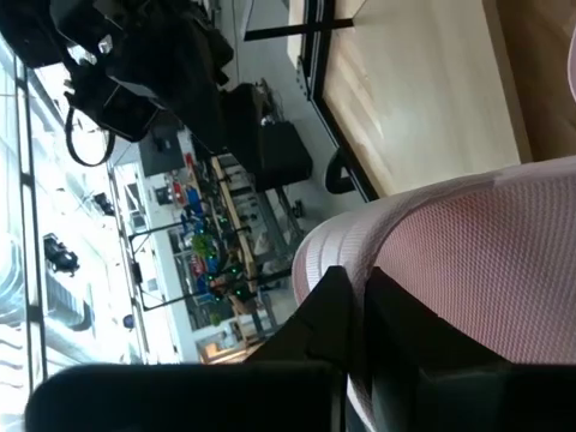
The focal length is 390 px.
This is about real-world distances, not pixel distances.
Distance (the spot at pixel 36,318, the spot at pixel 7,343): 0.30 meters
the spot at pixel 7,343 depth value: 3.28 meters
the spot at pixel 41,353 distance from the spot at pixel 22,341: 0.18 meters
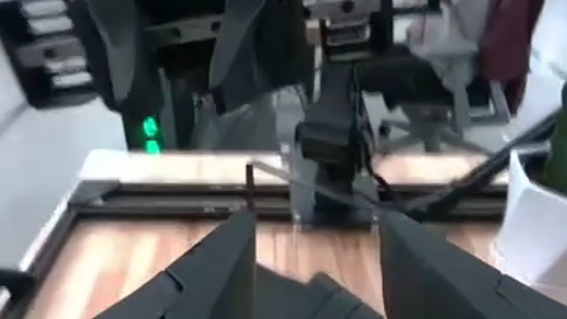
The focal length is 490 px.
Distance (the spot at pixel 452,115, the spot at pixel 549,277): 1.68 meters
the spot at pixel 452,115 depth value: 2.16 meters
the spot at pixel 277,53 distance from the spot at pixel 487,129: 2.15 meters
